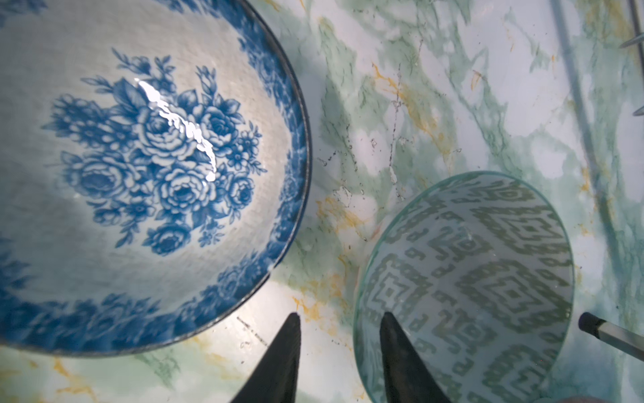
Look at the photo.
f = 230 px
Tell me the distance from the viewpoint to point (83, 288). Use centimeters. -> 8.1
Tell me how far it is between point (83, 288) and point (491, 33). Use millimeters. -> 258
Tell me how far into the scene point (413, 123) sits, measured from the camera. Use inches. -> 6.0
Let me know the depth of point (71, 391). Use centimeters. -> 11.7
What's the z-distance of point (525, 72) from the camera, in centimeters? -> 17.0
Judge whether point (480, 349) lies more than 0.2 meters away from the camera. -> Nope.
